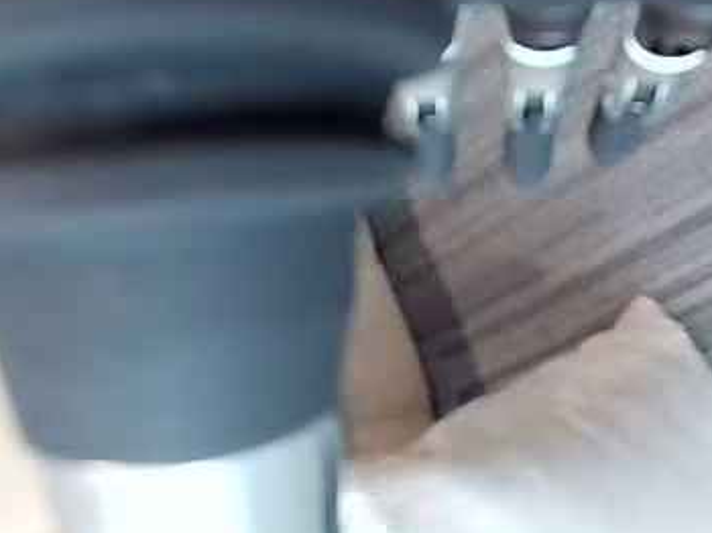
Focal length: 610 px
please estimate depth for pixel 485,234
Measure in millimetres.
Measured from the camera, pixel 485,234 is 652 mm away.
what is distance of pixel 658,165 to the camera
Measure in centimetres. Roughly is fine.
The distance from the camera to pixel 658,165 is 55 cm.
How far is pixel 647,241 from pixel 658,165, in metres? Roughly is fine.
distance from pixel 647,241 to pixel 658,165 is roughly 0.07 m
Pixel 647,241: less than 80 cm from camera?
yes
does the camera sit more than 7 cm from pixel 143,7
no
